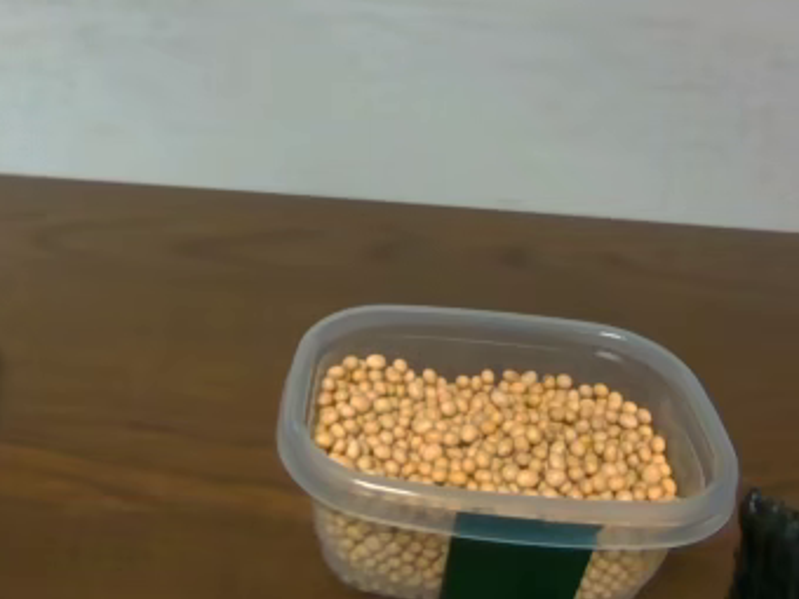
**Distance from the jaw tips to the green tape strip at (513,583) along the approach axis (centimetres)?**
13.4

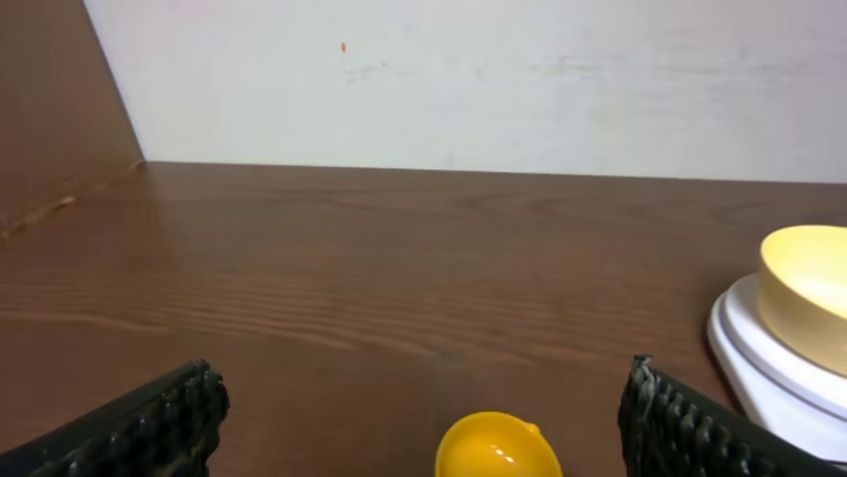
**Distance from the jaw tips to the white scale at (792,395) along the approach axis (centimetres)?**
11.8

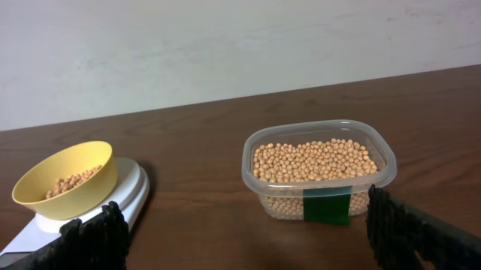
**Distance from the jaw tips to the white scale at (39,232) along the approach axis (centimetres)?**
15.4

